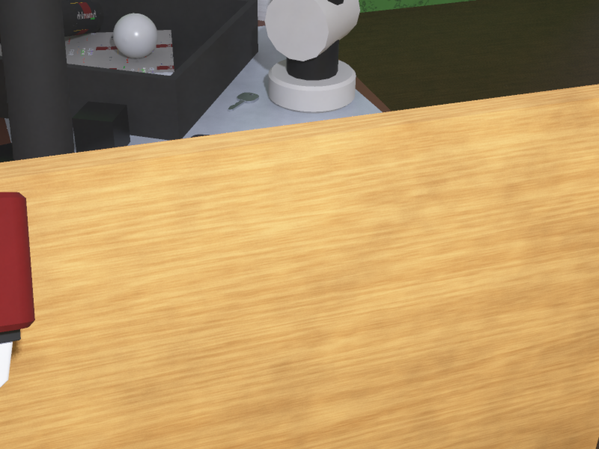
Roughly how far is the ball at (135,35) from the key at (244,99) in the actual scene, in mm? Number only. 160
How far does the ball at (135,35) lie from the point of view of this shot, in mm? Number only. 1090
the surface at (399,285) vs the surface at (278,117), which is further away surface at (278,117)
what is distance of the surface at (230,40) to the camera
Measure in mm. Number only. 1109
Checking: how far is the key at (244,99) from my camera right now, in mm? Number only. 1083
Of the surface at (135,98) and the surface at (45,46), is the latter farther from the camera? no
